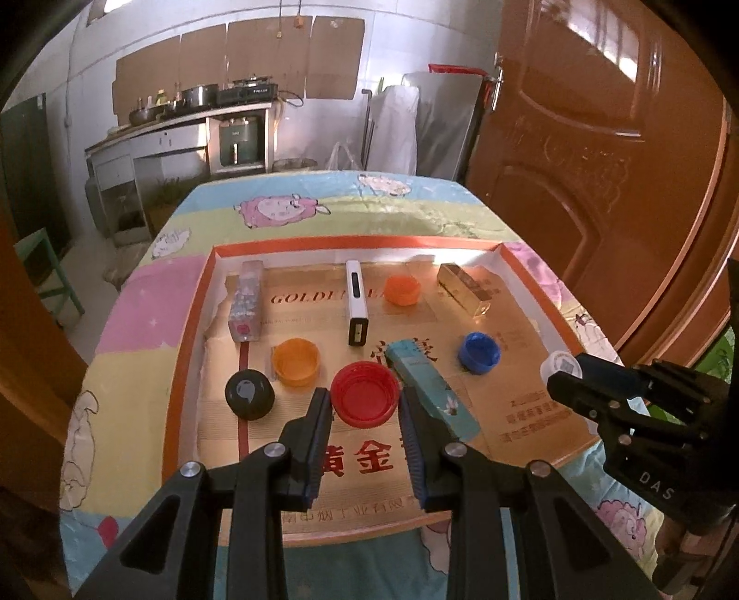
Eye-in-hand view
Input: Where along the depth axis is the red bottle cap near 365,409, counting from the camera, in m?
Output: 0.120
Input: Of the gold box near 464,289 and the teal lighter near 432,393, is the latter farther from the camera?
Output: nope
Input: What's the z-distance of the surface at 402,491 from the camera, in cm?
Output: 13.7
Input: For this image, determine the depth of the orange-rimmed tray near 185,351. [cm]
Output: 15.2
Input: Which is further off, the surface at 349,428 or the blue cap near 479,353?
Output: blue cap near 479,353
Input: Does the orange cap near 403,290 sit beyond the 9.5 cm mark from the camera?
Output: yep
